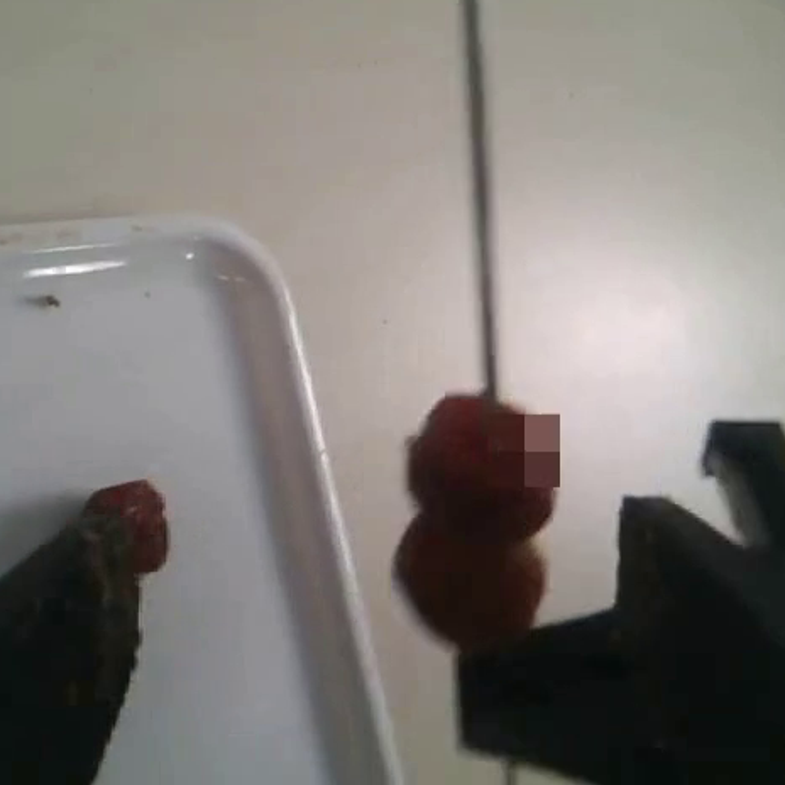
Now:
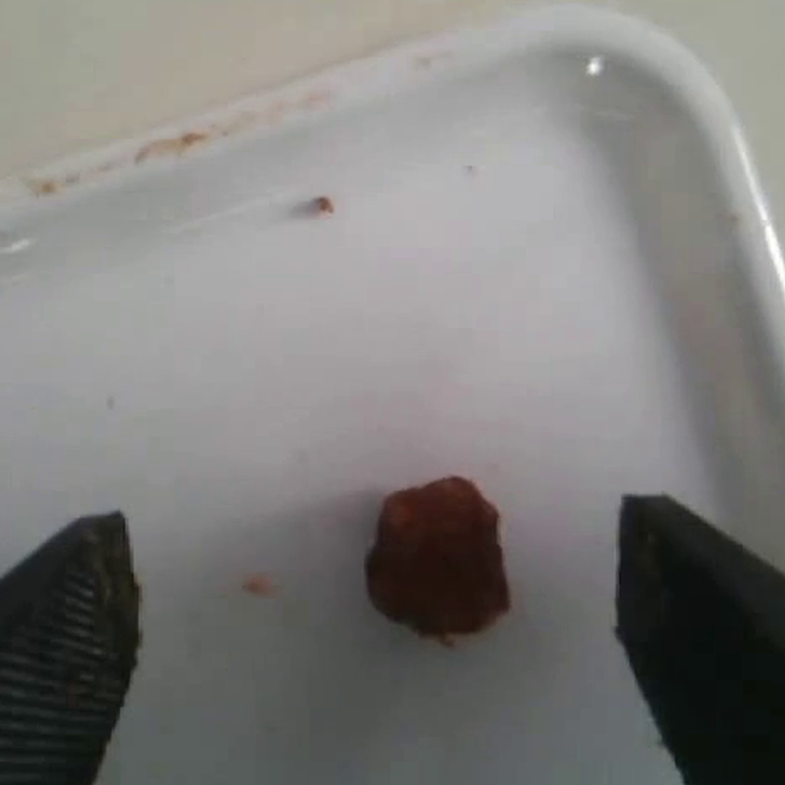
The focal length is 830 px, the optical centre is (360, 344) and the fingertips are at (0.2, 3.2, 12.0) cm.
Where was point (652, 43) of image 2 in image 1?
[254, 249]
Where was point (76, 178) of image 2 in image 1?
out of view
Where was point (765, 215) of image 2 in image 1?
[300, 350]
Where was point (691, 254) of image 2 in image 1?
[264, 363]
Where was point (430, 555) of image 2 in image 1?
[132, 523]
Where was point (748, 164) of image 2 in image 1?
[294, 323]
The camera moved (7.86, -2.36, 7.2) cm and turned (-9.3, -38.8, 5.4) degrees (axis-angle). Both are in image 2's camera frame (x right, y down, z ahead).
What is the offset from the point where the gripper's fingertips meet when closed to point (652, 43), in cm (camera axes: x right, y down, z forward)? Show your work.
Match in image 1: (254, 249)
Lens distortion: small
Corrected for the turn = (254, 249) rotated by (9.3, 38.8, -5.4) degrees = (858, 57)
Disparity in x = 858 − 652 = 206 px
Pixels from centre = 858 − 360 = 498 px
Depth = (focal length × move right − pixels from centre × move ahead) / disparity = (830 × 7.86 − 498 × 7.2) / 206 = (6523.8 − 3585.6) / 206 = 2938.2 / 206 = 14.3 cm
Right of the camera = (x − centre x) × depth / focal length = (652 − 360) × 14.3 / 830 = 5.0 cm
Down from the camera = (y − centre y) × depth / focal length = (43 − 344) × 14.3 / 830 = -5.2 cm
Offset = (right, down, depth) − fingertips = (5.0, -5.2, 14.3) − (0.2, 3.2, 12.0) = (4.8, -8.4, 2.3) cm
Between the fingers? no
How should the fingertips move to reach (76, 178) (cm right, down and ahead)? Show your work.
Match in image 1: out of view, so can't triangulate
Depth ≈ 14.2 cm
Right of the camera = (x − centre x) × depth / focal length = (76 − 360) × 14.2 / 830 = -4.9 cm
Down from the camera = (y − centre y) × depth / focal length = (178 − 344) × 14.2 / 830 = -2.8 cm
Offset = (right, down, depth) − fingertips = (-4.9, -2.8, 14.2) − (0.2, 3.2, 12.0) = (-5.1, -6.0, 2.2) cm
Between the fingers? no
